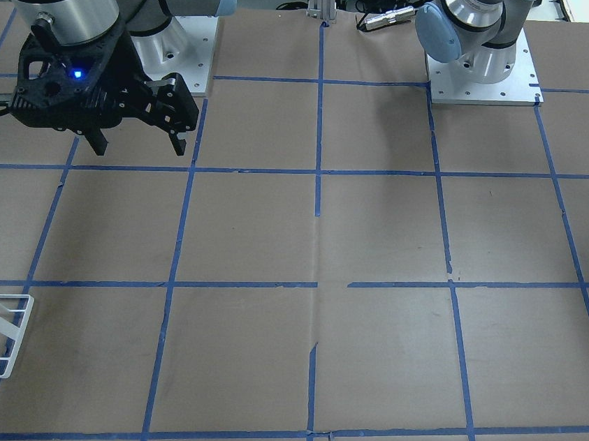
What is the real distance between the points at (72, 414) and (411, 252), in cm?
59.9
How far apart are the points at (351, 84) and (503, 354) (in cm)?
65.0
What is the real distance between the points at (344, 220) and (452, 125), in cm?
32.9
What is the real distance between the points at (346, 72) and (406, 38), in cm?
18.4
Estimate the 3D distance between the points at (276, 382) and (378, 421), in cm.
17.0
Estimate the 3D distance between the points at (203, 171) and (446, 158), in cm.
48.8
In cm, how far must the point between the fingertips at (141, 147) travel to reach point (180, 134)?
6.5
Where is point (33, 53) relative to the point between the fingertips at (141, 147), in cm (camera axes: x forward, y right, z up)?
-15.9, -2.1, 5.8
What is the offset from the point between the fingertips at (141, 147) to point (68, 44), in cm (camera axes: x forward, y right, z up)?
-16.0, 0.9, 6.5
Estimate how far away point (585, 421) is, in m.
0.760
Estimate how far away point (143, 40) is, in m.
0.996
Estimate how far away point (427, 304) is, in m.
0.842
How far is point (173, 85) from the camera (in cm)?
48.5
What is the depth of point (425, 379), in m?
0.780
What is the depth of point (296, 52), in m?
1.135
